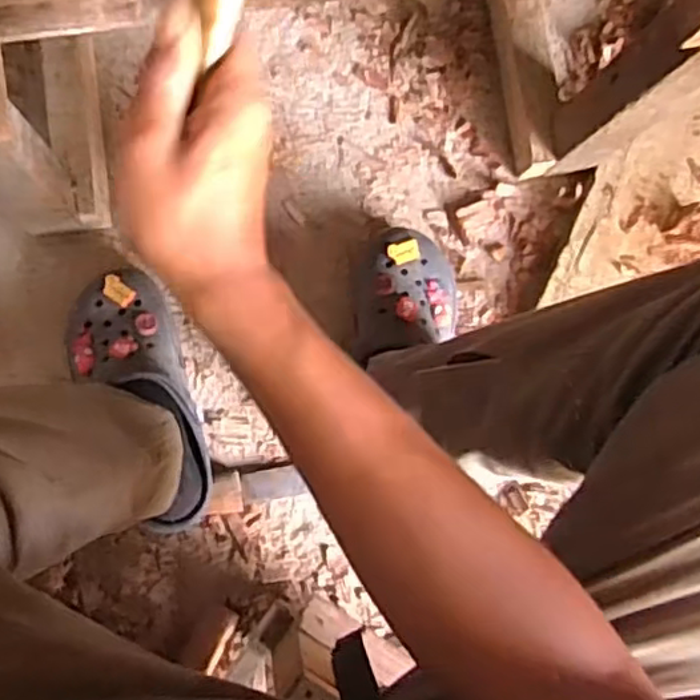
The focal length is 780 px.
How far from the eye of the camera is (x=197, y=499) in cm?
70.4

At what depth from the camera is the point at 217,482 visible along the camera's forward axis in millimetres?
757

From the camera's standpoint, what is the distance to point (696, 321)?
44.2 centimetres

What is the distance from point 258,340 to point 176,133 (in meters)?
0.096

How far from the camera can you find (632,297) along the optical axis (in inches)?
19.43

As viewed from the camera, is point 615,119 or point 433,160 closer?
point 615,119

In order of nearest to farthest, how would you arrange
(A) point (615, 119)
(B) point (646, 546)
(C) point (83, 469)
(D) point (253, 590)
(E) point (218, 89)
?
(E) point (218, 89)
(B) point (646, 546)
(C) point (83, 469)
(A) point (615, 119)
(D) point (253, 590)

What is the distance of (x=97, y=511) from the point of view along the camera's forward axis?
51.4cm

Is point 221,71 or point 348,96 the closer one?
point 221,71

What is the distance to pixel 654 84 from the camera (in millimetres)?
611

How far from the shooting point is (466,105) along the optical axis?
2.738ft

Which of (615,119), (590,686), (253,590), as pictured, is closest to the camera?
(590,686)

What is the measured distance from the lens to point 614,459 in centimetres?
44.6

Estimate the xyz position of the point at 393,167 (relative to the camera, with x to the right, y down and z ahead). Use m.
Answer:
(0.044, -0.190, 0.823)

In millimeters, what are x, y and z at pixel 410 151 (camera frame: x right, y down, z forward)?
(62, -206, 825)

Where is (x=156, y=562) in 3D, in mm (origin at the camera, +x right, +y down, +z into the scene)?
(-193, 211, 764)

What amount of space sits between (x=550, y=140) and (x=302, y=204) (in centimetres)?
25.0

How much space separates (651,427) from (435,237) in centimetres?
42.9

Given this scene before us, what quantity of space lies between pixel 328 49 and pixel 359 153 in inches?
4.43

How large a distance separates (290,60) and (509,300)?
33.5cm

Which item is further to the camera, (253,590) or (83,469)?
(253,590)

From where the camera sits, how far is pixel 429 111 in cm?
83.1

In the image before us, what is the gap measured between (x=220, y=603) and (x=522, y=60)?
615 millimetres
